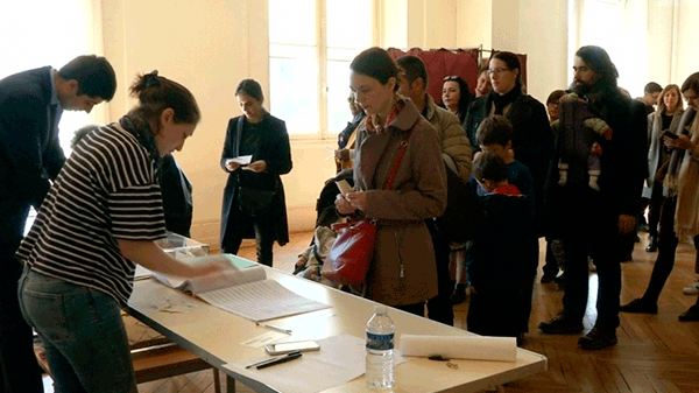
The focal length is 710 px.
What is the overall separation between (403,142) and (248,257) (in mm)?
4252

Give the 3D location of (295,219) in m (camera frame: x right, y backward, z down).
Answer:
(-0.59, -7.66, 0.25)

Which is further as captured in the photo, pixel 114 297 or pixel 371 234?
pixel 371 234

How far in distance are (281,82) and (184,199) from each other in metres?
4.42

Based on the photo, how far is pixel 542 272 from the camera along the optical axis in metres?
5.76

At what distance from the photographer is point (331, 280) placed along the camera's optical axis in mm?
2354

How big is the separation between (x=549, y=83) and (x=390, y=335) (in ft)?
26.6

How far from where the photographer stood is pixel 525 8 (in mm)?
8414

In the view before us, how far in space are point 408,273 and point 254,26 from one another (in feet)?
16.9

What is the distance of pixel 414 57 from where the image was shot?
122 inches

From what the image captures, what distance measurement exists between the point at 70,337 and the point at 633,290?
432 centimetres

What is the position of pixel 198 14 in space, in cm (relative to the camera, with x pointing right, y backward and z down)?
(-140, -654, -168)

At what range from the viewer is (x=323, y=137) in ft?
26.5

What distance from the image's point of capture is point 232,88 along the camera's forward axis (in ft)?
22.3

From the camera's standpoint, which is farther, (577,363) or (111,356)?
(577,363)

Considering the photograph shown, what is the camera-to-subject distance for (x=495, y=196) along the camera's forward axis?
10.2 feet

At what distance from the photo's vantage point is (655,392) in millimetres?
3115

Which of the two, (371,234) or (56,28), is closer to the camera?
(371,234)

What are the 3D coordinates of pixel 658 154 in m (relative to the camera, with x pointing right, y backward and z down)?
(2.57, -5.86, -0.35)

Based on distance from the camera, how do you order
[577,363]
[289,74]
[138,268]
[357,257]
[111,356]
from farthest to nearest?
[289,74], [577,363], [138,268], [357,257], [111,356]

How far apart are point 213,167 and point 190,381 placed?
3661 millimetres

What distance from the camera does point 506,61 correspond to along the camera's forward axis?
360 centimetres

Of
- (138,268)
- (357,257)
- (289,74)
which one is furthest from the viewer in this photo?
(289,74)
